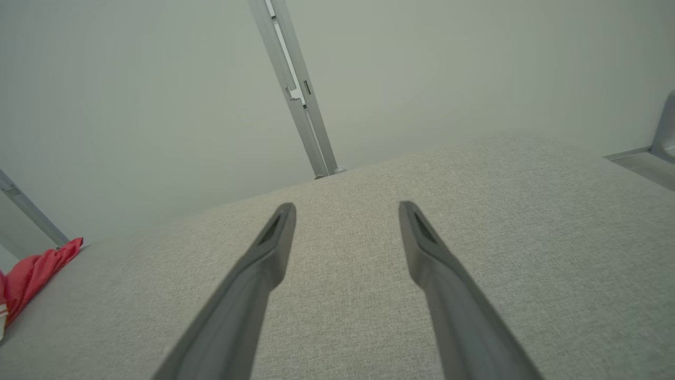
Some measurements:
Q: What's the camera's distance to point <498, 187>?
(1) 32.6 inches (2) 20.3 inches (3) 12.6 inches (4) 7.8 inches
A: 3
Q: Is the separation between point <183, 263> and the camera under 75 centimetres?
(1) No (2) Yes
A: 2
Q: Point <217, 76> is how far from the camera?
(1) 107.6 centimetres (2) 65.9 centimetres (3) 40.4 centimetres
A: 2
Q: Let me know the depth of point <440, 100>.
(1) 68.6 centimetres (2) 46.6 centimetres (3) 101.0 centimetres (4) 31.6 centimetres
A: 1
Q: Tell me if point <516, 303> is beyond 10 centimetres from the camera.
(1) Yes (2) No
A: 1
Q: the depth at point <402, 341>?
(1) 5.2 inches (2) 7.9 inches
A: 2
